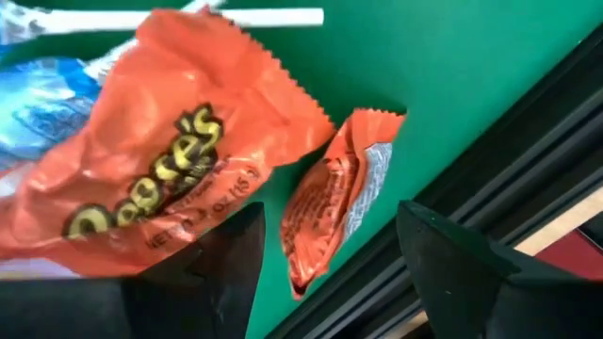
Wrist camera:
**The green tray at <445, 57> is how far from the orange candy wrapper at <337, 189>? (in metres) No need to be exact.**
About 0.05 metres.

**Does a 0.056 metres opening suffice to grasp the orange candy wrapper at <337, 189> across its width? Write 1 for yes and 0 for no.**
1

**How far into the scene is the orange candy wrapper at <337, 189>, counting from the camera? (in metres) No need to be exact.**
The depth is 0.09 metres.

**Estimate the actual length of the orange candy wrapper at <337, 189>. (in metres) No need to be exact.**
It comes to about 0.06 metres.

